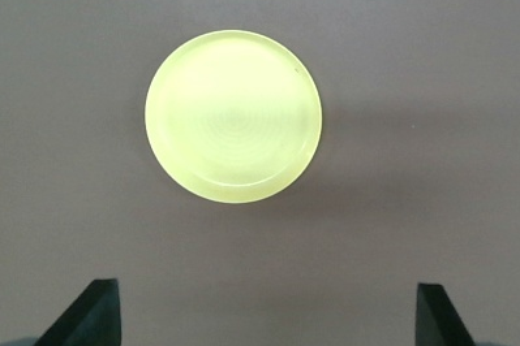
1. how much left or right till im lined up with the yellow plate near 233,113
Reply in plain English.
About 6.3 centimeters left.
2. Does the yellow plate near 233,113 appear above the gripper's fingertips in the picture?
Yes.
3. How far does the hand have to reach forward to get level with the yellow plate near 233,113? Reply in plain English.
The yellow plate near 233,113 is 38.3 centimeters ahead.
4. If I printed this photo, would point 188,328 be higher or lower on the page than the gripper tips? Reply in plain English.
Point 188,328 is lower in the photo.
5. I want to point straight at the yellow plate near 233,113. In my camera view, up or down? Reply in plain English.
Camera frame says up.
